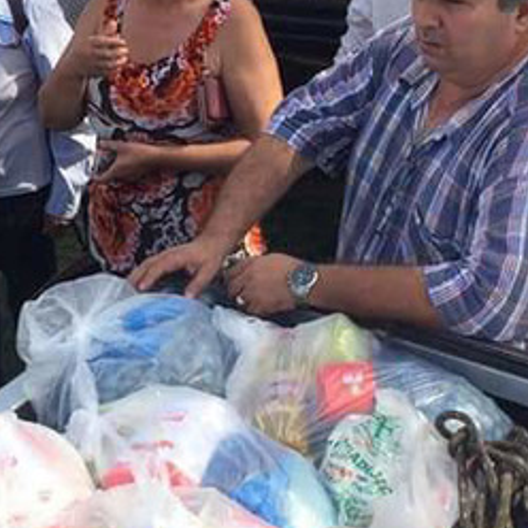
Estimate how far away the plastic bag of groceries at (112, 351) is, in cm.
230.5
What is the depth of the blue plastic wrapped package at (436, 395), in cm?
223.8
